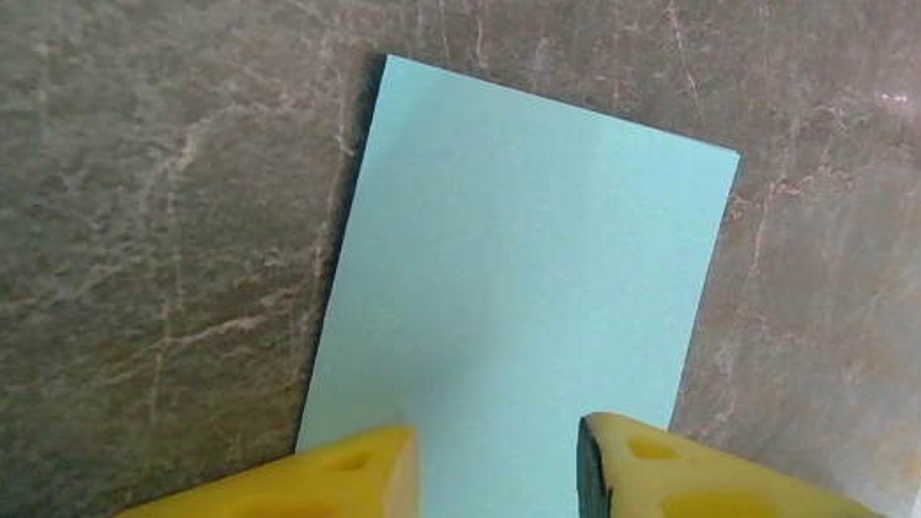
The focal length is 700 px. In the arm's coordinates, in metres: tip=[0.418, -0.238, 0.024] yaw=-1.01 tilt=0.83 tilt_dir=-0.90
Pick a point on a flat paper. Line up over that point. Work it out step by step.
Flat paper: at (520, 264)
Where the gripper would land: (442, 419)
Offset right in the picture ≈ 0.017 m
Offset up in the picture ≈ 0.019 m
Picture right, in the arm's axes = (cos(yaw), sin(yaw)) = (cos(-1.01), sin(-1.01)) = (0.532, -0.847)
Picture up, in the arm's axes = (-sin(yaw), cos(yaw)) = (0.847, 0.532)
Move = offset right × picture right + offset up × picture up = 0.017 × (0.532, -0.847) + 0.019 × (0.847, 0.532) = (0.025, -0.004) m
Target = tip + move = (0.418, -0.238) + (0.025, -0.004) = (0.443, -0.242) m
Distance to move = √(0.025² + (-0.004)²) = 0.025 m
Lined up before moving (within 0.02 m)? 0.025 ≥ 0.02, so no
